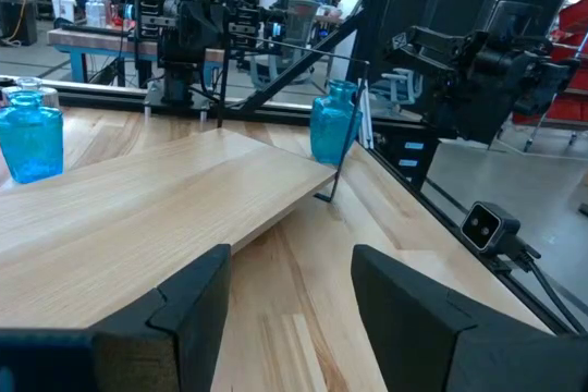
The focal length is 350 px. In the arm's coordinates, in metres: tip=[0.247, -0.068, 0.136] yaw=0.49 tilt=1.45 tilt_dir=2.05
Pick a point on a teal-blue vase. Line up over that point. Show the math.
Teal-blue vase: at (26, 123)
Where the gripper would land: below the picture
Error right in the picture ≈ -0.261 m
Error up in the picture ≈ 0.278 m
Picture right, in the arm's axes = (cos(yaw), sin(yaw)) = (cos(0.49), sin(0.49)) = (0.882, 0.471)
Picture up, in the arm's axes = (-sin(yaw), cos(yaw)) = (-0.471, 0.882)
Move = error right × picture right + error up × picture up = -0.261 × (0.882, 0.471) + 0.278 × (-0.471, 0.882) = (-0.361, 0.122) m
Goal = tip + move = (0.247, -0.068) + (-0.361, 0.122) = (-0.114, 0.054) m
Distance to move = √((-0.361)² + 0.122²) = 0.381 m
Lined up to begin with (within 0.02 m)? 0.381 ≥ 0.02, so no
